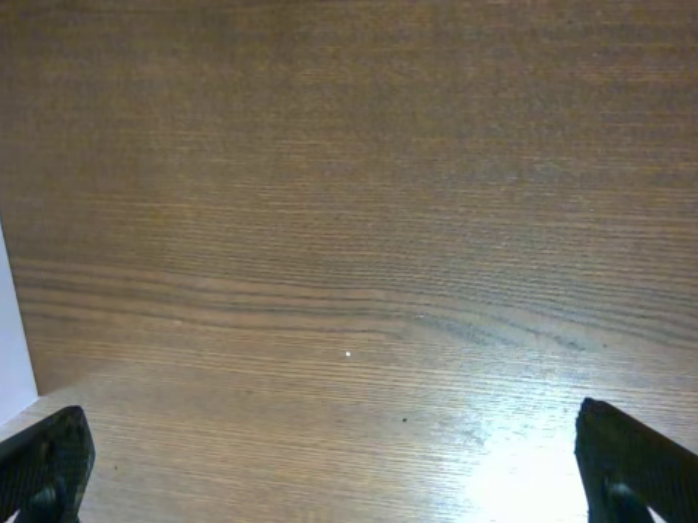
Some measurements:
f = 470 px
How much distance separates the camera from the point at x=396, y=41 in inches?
9.1
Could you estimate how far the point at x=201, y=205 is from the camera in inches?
10.0
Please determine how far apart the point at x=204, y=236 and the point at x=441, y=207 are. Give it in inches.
5.1
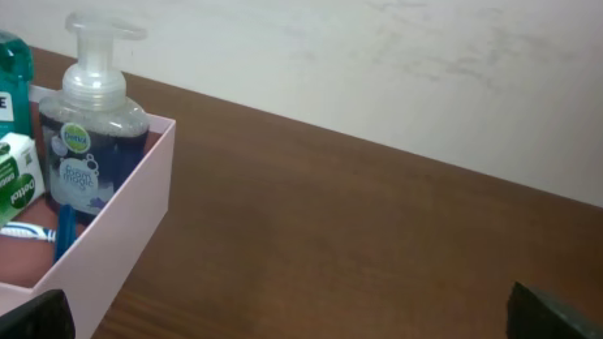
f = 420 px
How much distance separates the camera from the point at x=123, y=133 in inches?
11.7
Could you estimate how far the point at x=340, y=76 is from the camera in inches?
23.6
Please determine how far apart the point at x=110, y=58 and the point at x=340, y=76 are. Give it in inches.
14.5
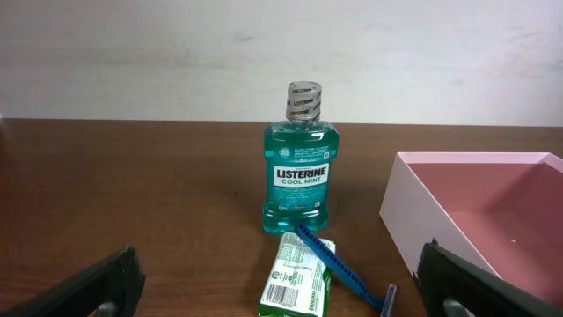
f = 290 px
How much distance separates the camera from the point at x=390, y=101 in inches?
24.4
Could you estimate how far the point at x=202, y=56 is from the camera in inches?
22.0
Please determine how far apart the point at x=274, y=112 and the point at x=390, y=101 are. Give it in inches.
10.0
